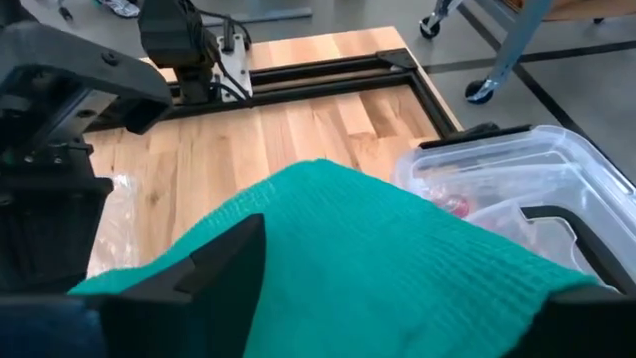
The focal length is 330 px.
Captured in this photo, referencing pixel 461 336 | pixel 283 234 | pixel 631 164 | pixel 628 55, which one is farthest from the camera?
pixel 628 55

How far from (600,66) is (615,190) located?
223.9 cm

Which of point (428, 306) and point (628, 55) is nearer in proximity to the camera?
point (428, 306)

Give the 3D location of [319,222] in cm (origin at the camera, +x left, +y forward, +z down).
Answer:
(-0.1, 11.5, 1.5)

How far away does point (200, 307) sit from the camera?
5.9 cm

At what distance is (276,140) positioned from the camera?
1.662ft

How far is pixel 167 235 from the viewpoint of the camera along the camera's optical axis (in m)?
0.41

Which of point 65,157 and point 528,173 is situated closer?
point 65,157

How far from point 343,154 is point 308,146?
56mm

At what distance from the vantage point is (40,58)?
0.09 m

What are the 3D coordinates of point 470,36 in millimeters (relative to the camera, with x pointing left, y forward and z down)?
(-970, 2032, -906)

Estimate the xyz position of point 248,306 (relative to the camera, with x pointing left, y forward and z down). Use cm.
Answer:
(1.9, 8.7, 3.4)

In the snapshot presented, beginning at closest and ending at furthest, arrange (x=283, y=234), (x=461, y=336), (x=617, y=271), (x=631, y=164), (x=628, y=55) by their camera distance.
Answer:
(x=461, y=336), (x=283, y=234), (x=617, y=271), (x=631, y=164), (x=628, y=55)

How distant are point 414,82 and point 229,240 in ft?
1.83

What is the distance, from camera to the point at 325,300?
0.342 ft

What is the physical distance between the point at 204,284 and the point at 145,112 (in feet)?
0.34

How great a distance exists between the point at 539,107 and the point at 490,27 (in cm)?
74.5

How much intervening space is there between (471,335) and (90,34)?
267.6cm

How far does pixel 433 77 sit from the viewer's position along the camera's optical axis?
1.79 meters

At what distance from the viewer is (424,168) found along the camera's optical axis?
0.923 feet

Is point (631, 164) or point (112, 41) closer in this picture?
point (631, 164)

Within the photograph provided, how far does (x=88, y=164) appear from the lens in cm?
14.5

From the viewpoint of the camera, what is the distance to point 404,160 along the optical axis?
284 mm
